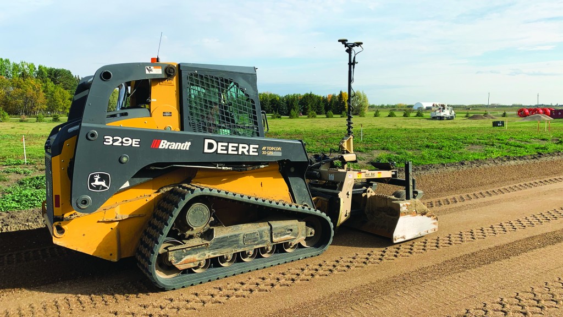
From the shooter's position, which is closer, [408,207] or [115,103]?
[115,103]

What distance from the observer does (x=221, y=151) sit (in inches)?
212

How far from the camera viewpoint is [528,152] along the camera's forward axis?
1759 centimetres

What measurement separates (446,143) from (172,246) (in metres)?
18.2

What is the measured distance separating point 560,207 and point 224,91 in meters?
7.70

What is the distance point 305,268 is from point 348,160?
234 centimetres

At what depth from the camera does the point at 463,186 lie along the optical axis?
452 inches

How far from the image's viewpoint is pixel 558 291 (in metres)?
5.05

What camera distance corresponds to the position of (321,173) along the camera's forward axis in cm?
750

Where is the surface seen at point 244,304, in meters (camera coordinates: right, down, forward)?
(-0.42, 1.66, 4.81)

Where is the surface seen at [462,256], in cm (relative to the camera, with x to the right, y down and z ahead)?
(270, 145, 630)

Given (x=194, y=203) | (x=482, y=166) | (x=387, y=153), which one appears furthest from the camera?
(x=387, y=153)

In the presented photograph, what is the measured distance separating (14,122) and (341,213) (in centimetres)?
5035

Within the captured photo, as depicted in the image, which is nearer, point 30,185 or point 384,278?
point 384,278

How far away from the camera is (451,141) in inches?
879

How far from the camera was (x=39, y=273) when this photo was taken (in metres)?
5.71

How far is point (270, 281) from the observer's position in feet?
17.8

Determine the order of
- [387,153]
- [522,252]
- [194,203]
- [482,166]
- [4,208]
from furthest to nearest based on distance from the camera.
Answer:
[387,153] > [482,166] > [4,208] > [522,252] > [194,203]

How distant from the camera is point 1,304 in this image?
4.83 meters

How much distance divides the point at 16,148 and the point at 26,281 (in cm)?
1739

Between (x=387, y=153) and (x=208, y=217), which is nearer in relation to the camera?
(x=208, y=217)

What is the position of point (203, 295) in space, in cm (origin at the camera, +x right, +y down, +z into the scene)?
(-93, 163, 504)

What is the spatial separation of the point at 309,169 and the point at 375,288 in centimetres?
291
